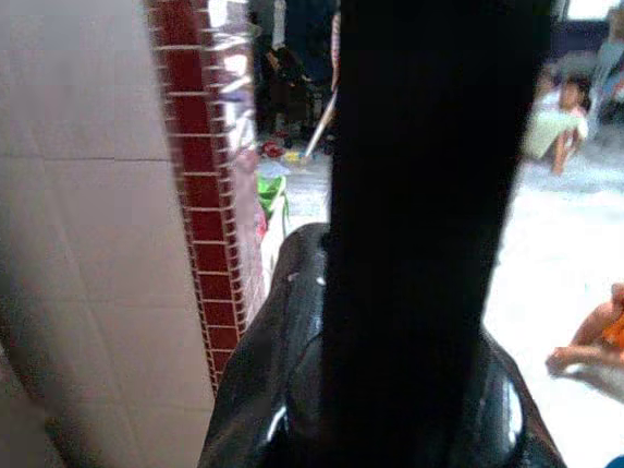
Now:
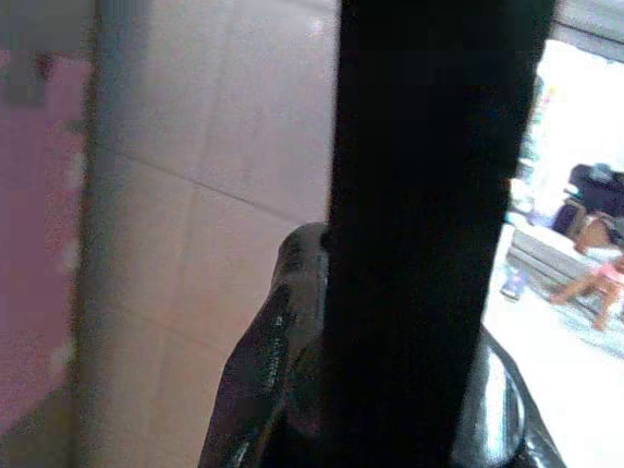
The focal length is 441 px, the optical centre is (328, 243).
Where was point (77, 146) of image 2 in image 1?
out of view
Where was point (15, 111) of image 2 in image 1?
out of view
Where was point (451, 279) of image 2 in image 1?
on the gripper
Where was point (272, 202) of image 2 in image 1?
[108, 150]
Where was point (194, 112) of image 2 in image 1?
out of view
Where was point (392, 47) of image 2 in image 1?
on the gripper
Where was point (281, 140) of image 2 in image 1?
[84, 88]
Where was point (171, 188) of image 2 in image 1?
[18, 171]
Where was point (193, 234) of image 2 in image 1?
[60, 206]
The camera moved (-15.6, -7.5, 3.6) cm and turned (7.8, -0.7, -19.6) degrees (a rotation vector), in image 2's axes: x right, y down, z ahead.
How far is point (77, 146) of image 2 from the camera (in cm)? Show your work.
Match in image 1: out of view, so can't triangulate
Depth by eye ≈ 45.7 cm
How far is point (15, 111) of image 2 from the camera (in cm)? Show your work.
Match in image 1: out of view, so can't triangulate
Depth by eye ≈ 36.5 cm
